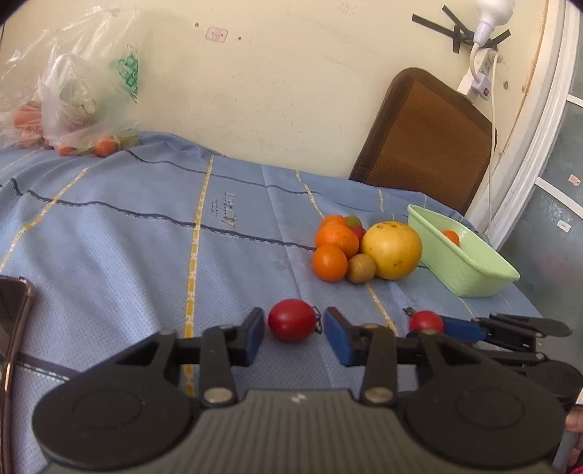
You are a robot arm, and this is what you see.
### Estimate how far the light green tray at column 472, row 269 lies from the orange at column 328, row 260 in the physical scene. Roughly is fine. Write numbers in words.
eighteen centimetres

### What does the orange at column 328, row 260 measure across? Roughly is fine. Write numbers in words.
three centimetres

### Compare the orange at column 328, row 260 with the light green tray at column 472, row 269: which one is closer to the camera?
the orange

